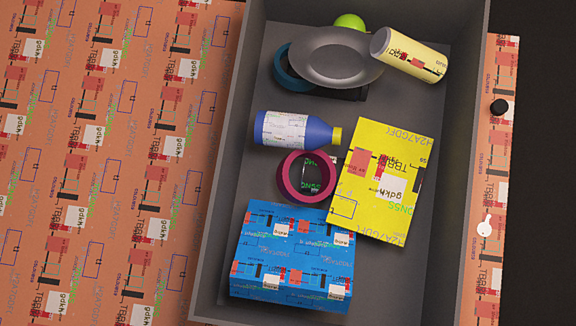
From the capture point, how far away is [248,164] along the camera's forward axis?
3.487 ft

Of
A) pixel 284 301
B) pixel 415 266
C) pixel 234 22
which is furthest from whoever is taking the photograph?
pixel 234 22

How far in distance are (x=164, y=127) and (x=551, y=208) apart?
1271mm

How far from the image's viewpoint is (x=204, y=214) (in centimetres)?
105.0

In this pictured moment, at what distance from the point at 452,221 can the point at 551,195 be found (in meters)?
1.002

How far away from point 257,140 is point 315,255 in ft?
0.728

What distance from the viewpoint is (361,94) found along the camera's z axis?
40.63 inches

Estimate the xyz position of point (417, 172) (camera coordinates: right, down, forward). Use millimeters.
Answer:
(234, 18, 964)

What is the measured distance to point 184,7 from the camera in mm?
1132

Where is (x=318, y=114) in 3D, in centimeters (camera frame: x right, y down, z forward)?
(6.1, -9.8, 107.7)

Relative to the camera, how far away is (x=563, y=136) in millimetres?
1741

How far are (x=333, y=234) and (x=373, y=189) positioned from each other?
110 mm

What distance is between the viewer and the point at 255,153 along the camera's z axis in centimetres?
106.6

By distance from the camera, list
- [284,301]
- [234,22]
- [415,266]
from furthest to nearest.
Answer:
[234,22] > [415,266] > [284,301]

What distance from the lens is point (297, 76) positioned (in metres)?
1.019

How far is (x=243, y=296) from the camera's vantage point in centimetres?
91.5

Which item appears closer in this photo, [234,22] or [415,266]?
[415,266]

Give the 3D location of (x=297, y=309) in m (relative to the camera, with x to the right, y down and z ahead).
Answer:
(0.017, 0.277, 1.009)

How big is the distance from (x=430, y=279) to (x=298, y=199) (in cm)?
29.0

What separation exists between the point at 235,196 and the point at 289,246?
0.179 metres

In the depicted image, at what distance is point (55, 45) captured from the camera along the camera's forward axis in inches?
44.26
